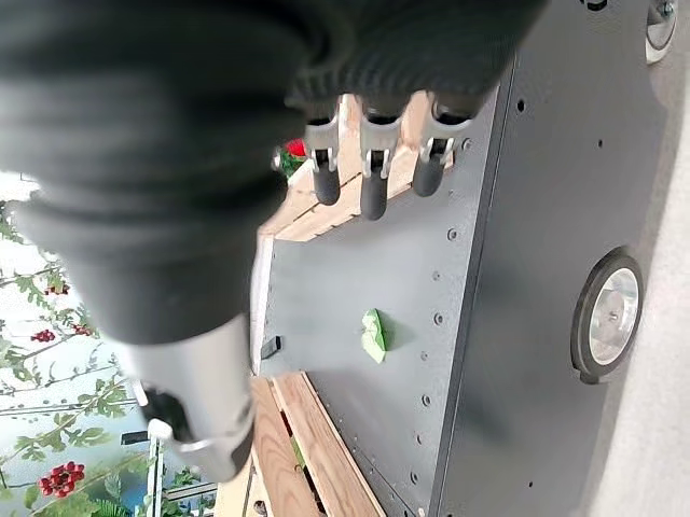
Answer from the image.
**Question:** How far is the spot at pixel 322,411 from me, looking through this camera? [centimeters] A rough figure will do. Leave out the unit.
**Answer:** 62

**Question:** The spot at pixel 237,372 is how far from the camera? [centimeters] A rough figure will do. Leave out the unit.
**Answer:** 8

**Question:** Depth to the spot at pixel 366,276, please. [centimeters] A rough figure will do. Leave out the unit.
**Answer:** 51

